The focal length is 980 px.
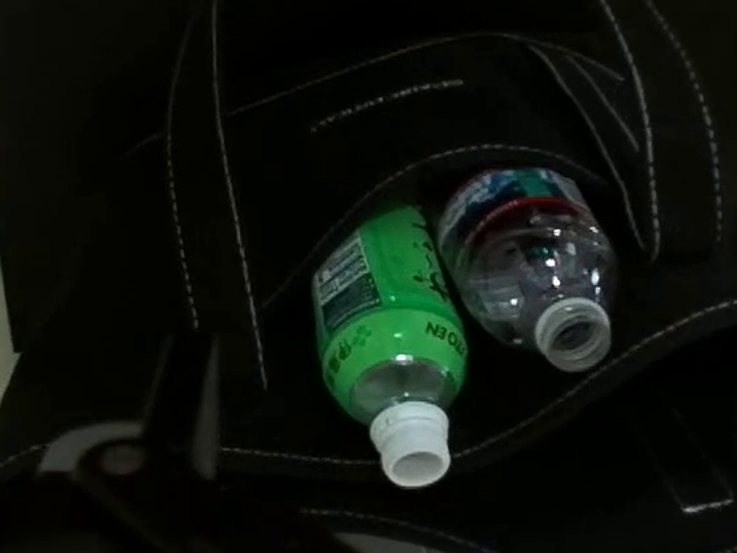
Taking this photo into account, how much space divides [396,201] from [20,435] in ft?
0.690

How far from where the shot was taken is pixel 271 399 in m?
0.444

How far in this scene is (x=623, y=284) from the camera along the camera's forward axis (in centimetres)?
41.8

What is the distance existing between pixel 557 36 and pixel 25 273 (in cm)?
40.5

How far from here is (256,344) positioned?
42.5 centimetres

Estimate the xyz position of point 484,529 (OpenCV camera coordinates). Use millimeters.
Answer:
(50, 112, 439)

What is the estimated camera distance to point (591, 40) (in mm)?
644

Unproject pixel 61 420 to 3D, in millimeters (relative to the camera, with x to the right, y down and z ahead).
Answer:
(-143, 67, 446)

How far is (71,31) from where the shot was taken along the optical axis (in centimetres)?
60.9

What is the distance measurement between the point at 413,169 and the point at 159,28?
0.253 meters

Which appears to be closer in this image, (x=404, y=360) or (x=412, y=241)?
(x=404, y=360)

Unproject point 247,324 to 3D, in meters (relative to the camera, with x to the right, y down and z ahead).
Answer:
(-0.053, 0.021, 0.422)

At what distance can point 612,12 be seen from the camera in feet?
1.387

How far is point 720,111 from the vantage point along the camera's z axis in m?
0.688

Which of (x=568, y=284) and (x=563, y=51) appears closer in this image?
(x=568, y=284)

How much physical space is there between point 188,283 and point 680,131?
0.699 ft

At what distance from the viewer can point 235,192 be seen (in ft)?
1.380

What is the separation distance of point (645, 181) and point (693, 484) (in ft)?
0.551

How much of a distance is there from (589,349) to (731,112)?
1.222 feet

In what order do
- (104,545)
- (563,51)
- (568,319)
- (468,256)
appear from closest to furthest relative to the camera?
(104,545) → (568,319) → (468,256) → (563,51)

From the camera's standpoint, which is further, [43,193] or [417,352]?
[43,193]

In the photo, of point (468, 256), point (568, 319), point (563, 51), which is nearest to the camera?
point (568, 319)

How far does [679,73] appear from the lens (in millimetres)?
412
